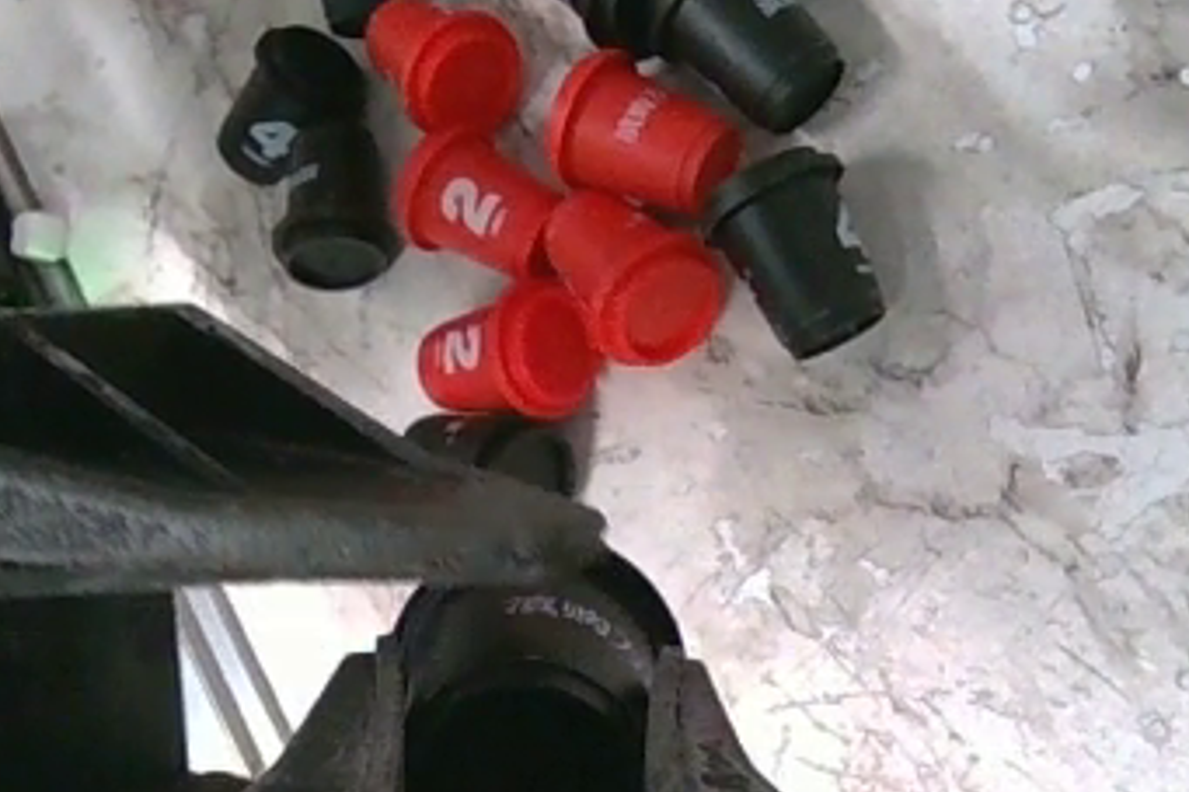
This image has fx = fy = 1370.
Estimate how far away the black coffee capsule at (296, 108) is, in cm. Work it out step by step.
Real size ≈ 4.7 cm
Endpoints: (264, 183), (326, 39)
Size in the image = sqrt((326 - 264)^2 + (183 - 39)^2) = 157 px
Depth = focal length * real size / size in the image = 1370 * 4.7 / 157 = 41.0 cm
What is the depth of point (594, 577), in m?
0.149
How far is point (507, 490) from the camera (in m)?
0.154
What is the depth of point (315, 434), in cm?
16.0
